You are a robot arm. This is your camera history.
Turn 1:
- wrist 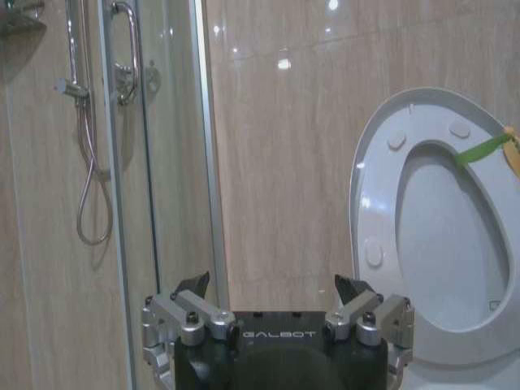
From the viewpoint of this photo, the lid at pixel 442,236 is 22.9 inches away.
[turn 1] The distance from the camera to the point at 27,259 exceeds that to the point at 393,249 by 20.6 inches.
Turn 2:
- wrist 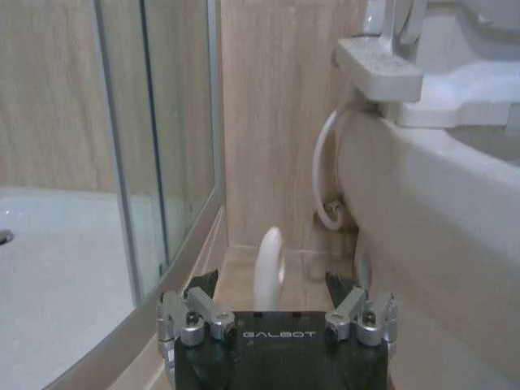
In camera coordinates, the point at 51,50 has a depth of 32.1 inches.
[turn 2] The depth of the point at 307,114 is 30.6 inches.
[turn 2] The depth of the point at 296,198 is 33.0 inches.
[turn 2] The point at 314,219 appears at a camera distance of 33.8 inches.
